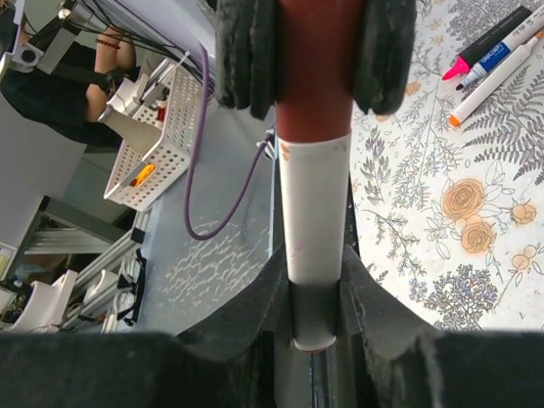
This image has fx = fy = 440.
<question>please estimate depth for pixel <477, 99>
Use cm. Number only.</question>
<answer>39.2</answer>
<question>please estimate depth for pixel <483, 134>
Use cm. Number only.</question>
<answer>37.9</answer>
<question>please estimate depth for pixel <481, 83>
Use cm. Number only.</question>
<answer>40.4</answer>
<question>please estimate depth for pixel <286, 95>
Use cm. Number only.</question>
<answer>7.3</answer>
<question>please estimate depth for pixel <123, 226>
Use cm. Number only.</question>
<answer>263.1</answer>
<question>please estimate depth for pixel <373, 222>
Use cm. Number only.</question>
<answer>43.5</answer>
